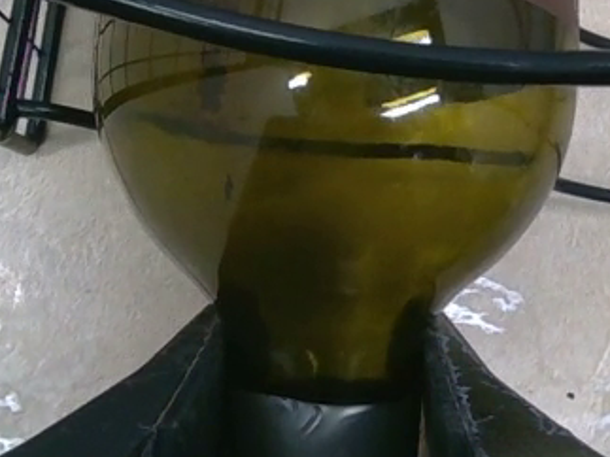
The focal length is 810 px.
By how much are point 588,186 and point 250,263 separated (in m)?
0.116

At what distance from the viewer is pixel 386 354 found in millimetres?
113

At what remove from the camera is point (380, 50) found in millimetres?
91

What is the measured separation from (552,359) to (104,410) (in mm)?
126

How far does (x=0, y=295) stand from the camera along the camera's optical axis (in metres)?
0.175

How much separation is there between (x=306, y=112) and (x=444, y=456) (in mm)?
43

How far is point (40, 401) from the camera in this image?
17.6 centimetres

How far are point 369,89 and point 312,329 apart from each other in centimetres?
3.4

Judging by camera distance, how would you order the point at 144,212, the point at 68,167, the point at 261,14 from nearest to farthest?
the point at 261,14
the point at 144,212
the point at 68,167

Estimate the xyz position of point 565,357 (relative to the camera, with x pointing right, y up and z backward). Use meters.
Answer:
(0.063, -0.031, -0.194)

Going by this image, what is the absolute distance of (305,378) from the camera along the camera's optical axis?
0.368ft

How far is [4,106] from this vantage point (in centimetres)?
17.2

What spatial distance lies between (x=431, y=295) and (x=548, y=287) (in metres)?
0.090

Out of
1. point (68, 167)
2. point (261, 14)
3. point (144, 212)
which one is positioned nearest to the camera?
point (261, 14)

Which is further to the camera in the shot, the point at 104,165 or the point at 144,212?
the point at 104,165

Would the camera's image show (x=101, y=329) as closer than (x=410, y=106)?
No

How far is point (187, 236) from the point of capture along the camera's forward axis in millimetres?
112

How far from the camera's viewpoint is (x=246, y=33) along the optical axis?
89 mm

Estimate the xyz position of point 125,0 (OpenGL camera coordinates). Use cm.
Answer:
(-1.9, 2.4, -8.7)

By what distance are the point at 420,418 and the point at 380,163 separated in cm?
3.9

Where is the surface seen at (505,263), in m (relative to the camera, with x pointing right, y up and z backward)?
(0.048, -0.008, -0.192)

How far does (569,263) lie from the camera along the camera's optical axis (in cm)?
19.4

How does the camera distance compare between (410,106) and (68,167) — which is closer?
(410,106)
